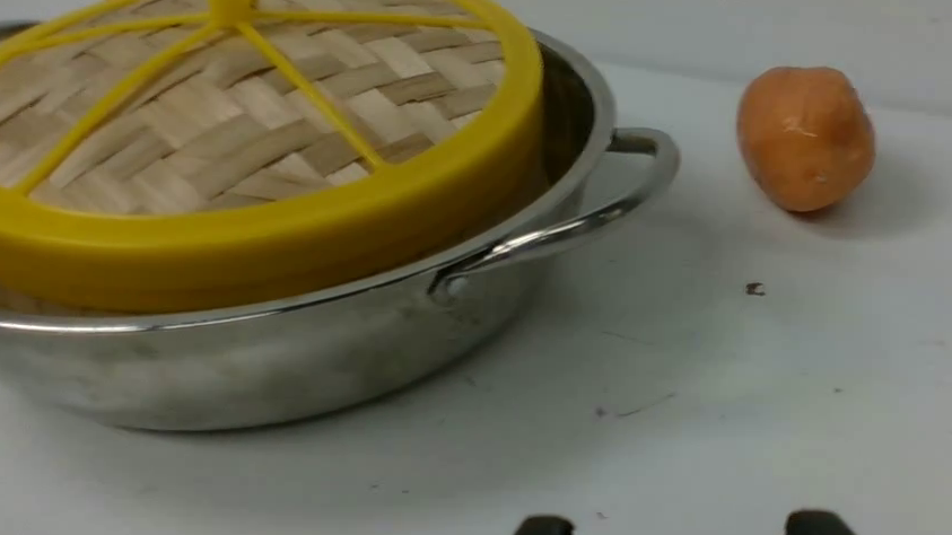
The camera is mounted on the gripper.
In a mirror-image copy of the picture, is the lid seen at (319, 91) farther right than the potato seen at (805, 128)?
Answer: yes
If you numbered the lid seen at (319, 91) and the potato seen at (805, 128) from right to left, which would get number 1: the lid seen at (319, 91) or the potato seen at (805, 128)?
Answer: the potato
